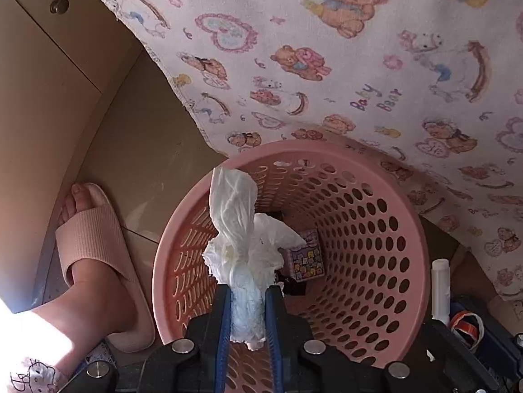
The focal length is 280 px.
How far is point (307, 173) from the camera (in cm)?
26.2
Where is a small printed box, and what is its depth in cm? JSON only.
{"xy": [304, 261], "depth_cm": 39.9}
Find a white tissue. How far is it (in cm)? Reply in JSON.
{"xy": [241, 257], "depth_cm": 12.1}
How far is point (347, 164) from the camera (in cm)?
21.9
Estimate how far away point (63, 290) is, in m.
0.40
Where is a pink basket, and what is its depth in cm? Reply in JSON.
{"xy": [366, 308], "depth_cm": 29.5}
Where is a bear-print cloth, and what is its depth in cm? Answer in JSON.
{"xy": [447, 47], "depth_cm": 7.0}
